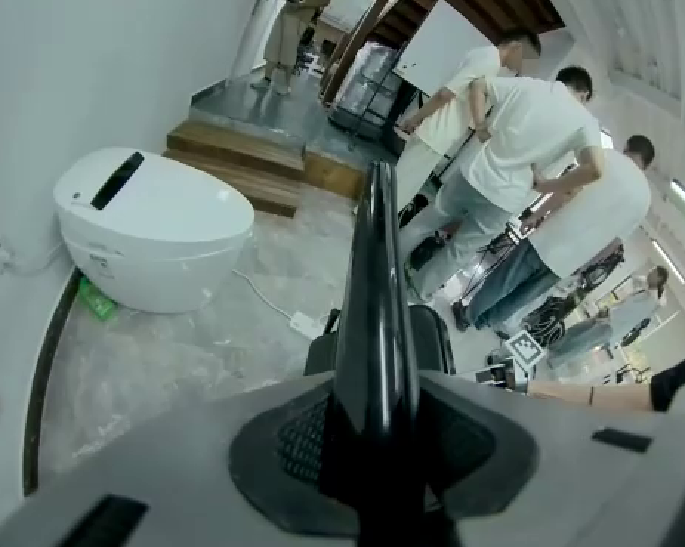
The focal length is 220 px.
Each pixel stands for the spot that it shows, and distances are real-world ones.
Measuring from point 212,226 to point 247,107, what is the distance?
1.856 meters

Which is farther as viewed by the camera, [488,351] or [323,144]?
[323,144]

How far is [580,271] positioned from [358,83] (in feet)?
9.630

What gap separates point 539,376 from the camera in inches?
64.88

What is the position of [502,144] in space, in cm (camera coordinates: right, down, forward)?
(72.9, -60.8, 77.9)

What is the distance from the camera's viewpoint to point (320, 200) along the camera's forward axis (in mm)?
1794

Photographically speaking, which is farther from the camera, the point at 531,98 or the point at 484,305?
the point at 484,305

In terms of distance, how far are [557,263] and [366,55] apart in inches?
108.84

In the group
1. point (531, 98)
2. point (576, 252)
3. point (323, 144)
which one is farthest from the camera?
point (323, 144)

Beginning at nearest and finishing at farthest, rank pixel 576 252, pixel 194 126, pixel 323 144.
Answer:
pixel 576 252
pixel 194 126
pixel 323 144

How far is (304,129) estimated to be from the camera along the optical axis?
1.904 m

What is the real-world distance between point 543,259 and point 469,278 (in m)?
1.077

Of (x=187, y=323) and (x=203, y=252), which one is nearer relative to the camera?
(x=203, y=252)

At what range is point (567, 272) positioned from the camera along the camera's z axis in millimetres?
939

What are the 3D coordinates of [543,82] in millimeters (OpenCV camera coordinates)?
(905, -902, 567)

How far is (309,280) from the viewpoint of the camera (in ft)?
4.183

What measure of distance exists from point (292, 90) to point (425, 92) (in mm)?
2090

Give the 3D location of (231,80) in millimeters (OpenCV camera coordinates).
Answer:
(-1349, -2140, 1954)

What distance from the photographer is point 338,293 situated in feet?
4.257

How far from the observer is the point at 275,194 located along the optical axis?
1.453m

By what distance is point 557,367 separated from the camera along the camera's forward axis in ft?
5.822

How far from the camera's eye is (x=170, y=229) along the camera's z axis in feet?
1.849

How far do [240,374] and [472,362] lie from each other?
1473mm
